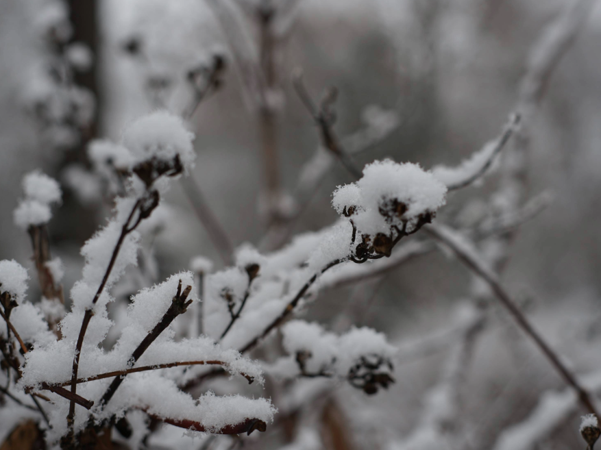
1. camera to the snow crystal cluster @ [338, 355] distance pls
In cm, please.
17.4 cm.
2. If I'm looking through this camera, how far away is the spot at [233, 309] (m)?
0.166 m.
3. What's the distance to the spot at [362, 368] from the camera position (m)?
0.173 m.
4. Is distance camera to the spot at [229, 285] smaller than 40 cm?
Yes.
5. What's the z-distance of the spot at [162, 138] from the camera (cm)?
12.1 cm.
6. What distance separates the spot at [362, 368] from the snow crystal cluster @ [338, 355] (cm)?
0.9 cm.
